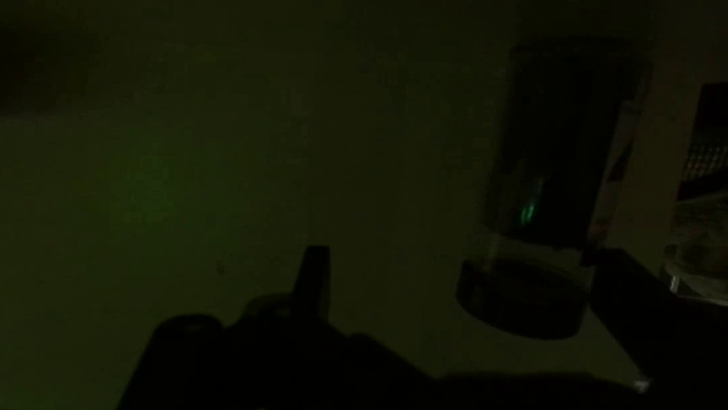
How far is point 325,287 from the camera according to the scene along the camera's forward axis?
0.14 metres

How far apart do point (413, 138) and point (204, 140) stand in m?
0.12

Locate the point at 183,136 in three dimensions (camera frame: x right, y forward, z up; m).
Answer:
(-0.100, 0.275, 0.038)

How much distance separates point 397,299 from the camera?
11.01 inches

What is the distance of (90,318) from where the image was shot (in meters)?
0.30

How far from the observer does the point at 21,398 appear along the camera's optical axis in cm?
31.6

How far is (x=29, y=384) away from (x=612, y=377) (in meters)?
0.36

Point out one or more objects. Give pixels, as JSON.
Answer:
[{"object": "spice bottle", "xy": [549, 170]}]

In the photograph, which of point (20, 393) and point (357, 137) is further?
point (20, 393)

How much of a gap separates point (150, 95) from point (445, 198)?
0.17 m

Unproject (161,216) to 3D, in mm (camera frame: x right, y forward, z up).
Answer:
(-117, 285, -7)

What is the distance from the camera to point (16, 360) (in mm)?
311

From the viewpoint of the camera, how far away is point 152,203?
28.4cm

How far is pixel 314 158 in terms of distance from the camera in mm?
270

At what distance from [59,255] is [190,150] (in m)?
0.11

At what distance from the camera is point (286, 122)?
10.56 inches
